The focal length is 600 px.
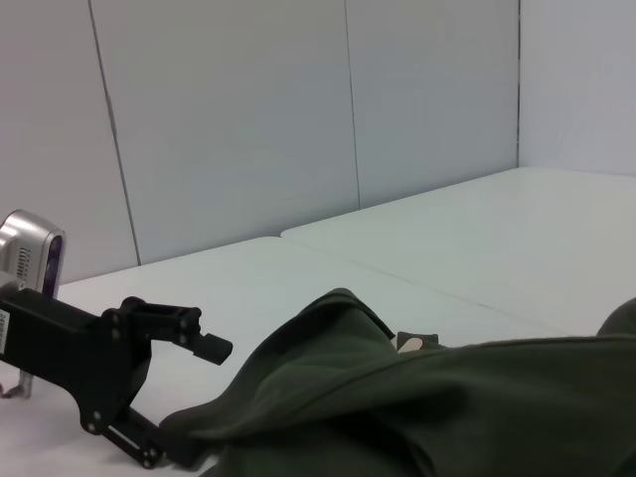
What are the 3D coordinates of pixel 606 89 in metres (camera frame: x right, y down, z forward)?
(0.486, -0.259, 1.045)

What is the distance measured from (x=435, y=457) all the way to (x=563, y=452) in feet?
0.223

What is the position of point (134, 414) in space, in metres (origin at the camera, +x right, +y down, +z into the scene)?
(-0.128, 0.118, 0.410)

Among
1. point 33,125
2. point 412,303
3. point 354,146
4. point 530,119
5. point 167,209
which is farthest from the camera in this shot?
point 530,119

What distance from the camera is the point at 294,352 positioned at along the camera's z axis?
43.3cm

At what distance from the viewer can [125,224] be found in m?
0.832

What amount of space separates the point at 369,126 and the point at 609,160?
43.5 centimetres

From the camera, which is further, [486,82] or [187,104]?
[486,82]

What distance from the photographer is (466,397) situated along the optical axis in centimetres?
34.1

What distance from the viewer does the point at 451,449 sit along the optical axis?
33.9 cm

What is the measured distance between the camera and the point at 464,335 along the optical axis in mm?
536

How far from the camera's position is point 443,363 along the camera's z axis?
355mm

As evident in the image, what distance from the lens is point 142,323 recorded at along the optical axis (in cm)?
38.7

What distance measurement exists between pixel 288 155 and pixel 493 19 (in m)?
0.490

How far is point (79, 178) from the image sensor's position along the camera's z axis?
2.587 feet

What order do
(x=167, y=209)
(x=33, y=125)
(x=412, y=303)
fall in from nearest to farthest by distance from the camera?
(x=412, y=303) → (x=33, y=125) → (x=167, y=209)

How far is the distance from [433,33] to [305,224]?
0.407 meters

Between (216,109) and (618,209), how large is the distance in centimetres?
59.9

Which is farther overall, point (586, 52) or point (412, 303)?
point (586, 52)

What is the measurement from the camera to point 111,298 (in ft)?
2.370

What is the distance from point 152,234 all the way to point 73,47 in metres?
0.261

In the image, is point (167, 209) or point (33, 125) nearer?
point (33, 125)

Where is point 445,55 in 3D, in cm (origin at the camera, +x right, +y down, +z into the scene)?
(21.8, -33.1, 108.2)
